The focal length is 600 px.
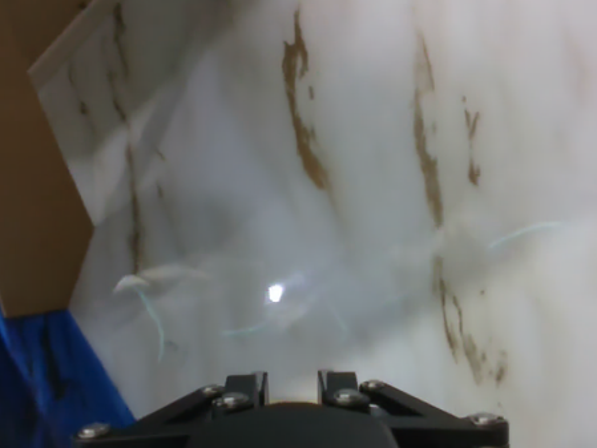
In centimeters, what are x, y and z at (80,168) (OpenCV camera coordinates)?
(-16.1, -4.1, 44.4)

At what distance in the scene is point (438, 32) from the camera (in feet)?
1.077

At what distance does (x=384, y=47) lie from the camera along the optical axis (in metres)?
0.341

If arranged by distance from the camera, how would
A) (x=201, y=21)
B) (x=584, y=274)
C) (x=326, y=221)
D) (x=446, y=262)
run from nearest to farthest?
(x=584, y=274) < (x=446, y=262) < (x=326, y=221) < (x=201, y=21)

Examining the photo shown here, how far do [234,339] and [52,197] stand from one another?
0.497ft

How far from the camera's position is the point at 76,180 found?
44.7cm

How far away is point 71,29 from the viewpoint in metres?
0.416

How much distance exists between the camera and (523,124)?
311mm

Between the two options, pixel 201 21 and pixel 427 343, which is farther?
pixel 201 21

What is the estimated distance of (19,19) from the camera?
1.217ft

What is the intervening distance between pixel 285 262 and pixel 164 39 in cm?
17.4

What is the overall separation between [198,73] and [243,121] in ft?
0.157

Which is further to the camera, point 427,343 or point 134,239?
point 134,239

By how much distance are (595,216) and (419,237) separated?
8.9cm

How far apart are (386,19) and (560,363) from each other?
0.208m

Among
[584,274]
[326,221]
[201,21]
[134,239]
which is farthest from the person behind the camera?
[134,239]

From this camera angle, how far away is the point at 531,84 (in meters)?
0.309

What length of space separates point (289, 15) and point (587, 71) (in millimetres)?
172

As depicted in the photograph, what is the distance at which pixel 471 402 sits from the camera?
328 mm

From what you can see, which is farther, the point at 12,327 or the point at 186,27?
the point at 12,327

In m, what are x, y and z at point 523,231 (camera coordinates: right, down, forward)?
(0.117, 0.004, 0.313)

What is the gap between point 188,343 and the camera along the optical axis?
0.410 m

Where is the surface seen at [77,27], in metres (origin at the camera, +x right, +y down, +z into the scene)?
(-0.153, -0.136, 0.417)
